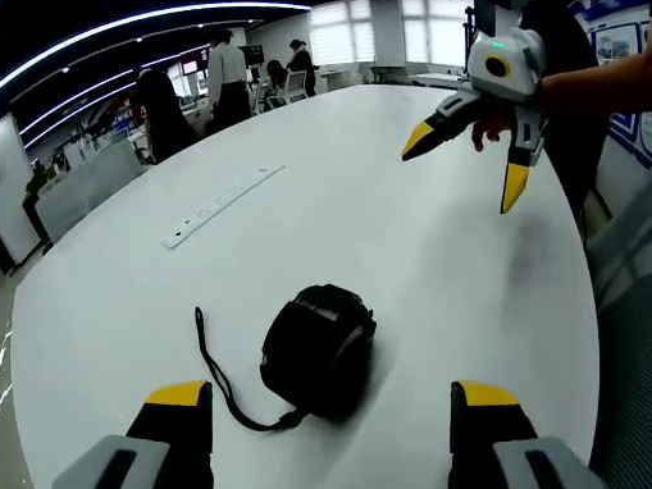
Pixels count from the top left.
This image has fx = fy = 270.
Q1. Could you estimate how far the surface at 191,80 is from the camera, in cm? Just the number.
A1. 323.8

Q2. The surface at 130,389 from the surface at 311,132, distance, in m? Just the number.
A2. 0.772

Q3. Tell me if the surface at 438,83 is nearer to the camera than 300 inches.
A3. yes

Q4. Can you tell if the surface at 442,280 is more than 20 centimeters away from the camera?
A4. yes

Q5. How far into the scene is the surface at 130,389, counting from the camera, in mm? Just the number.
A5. 201

